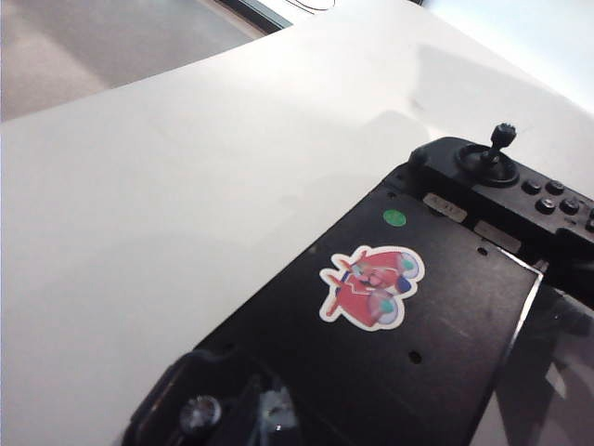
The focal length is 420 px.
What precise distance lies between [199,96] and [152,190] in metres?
0.078

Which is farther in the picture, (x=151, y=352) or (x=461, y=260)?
(x=461, y=260)

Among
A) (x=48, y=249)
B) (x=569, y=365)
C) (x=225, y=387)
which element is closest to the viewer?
(x=225, y=387)

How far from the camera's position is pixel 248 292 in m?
0.174

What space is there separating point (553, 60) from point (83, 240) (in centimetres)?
125.8

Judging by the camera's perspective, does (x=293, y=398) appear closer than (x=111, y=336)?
Yes

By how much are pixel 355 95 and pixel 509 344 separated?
0.194 meters

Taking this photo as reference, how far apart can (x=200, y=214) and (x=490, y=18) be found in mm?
1245

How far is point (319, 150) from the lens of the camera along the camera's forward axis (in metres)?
0.242

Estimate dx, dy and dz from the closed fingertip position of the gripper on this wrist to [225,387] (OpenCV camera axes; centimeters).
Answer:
(-1.1, 0.4, 1.3)

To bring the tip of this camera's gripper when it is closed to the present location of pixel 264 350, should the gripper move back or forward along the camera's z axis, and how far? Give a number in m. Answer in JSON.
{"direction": "forward", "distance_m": 0.033}

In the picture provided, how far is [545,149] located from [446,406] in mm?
252

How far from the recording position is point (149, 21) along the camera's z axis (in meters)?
1.570

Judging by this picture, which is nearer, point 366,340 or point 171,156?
point 366,340

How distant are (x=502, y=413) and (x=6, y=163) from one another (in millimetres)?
231

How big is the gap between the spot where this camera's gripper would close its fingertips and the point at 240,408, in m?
0.012

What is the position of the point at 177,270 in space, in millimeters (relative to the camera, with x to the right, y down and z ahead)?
(-52, 19, 171)

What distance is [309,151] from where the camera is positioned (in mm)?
239

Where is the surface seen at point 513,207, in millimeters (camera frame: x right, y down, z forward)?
(93, -7, 188)

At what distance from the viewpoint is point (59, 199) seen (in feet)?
0.579

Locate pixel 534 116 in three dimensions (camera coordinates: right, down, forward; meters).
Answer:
(0.185, -0.087, 0.341)

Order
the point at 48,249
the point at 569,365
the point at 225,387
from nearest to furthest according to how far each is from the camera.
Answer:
the point at 225,387
the point at 48,249
the point at 569,365

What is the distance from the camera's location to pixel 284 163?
0.227 m

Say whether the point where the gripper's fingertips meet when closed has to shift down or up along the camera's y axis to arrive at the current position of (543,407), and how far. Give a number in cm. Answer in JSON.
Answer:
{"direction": "down", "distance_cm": 3.9}

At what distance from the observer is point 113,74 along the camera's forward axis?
4.347 feet

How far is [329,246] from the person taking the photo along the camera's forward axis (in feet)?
0.541

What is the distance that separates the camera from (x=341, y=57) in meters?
0.317
